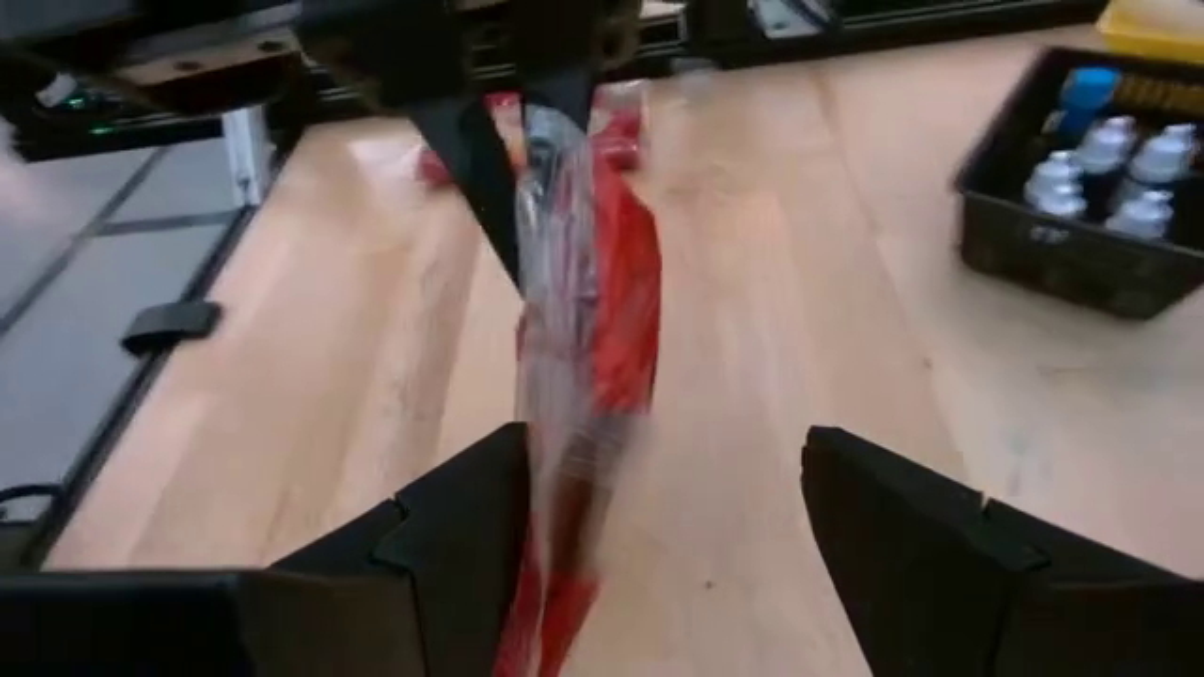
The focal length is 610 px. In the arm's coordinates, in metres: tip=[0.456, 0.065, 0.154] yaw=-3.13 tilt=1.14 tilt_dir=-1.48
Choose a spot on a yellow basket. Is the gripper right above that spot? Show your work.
Yellow basket: at (1131, 38)
Where the gripper would land: below the picture
Gap right in the picture ≈ 0.268 m
Gap up in the picture ≈ 0.289 m
Picture right, in the arm's axes = (cos(yaw), sin(yaw)) = (cos(-3.13), sin(-3.13)) = (-1.000, -0.012)
Picture up, in the arm's axes = (-sin(yaw), cos(yaw)) = (0.012, -1.000)
Move = gap right * picture right + gap up * picture up = 0.268 * (-1.000, -0.012) + 0.289 * (0.012, -1.000) = (-0.265, -0.292) m
Goal = tip + move = (0.456, 0.065) + (-0.265, -0.292) = (0.191, -0.227) m
Length of the move = sqrt((-0.265)^2 + (-0.292)^2) = 0.394 m
Lined up (within 0.02 m)? 0.394 >= 0.02, so no
